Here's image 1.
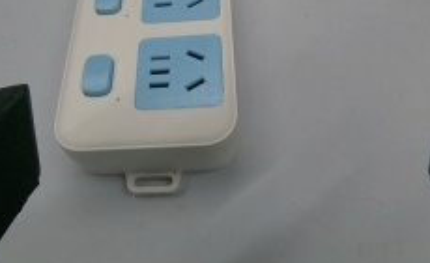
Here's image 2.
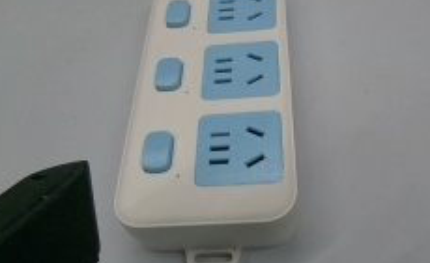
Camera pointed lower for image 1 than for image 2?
yes
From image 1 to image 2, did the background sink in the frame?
yes
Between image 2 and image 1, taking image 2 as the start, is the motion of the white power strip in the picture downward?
no
